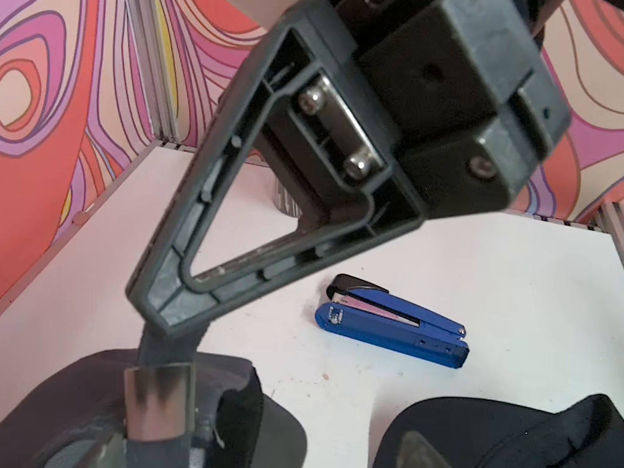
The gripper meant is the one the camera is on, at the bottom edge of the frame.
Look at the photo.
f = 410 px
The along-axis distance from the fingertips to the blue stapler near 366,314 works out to 0.289 metres.
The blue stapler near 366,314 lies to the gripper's right.
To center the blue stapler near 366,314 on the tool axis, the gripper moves 0.118 metres to the right and 0.193 metres down.
